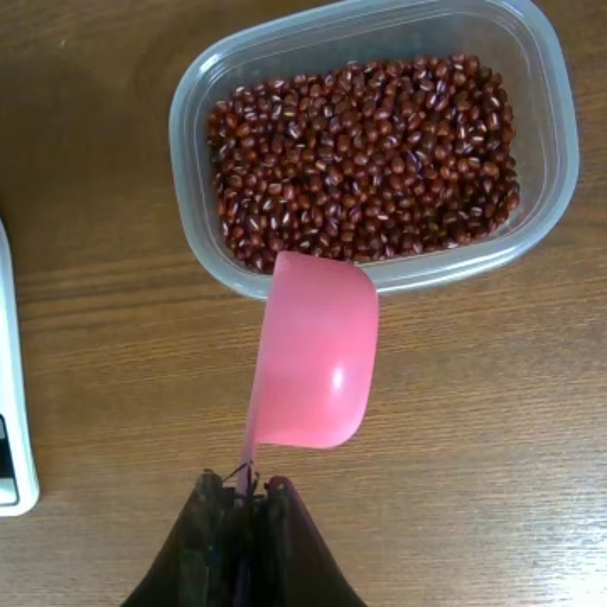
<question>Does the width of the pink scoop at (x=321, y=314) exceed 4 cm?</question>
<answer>no</answer>
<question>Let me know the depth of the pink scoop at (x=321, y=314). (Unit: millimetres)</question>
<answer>109</answer>
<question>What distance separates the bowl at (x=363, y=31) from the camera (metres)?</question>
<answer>0.233</answer>
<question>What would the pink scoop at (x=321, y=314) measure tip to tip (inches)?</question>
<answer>1.5</answer>
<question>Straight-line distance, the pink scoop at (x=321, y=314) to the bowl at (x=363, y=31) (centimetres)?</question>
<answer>17.5</answer>
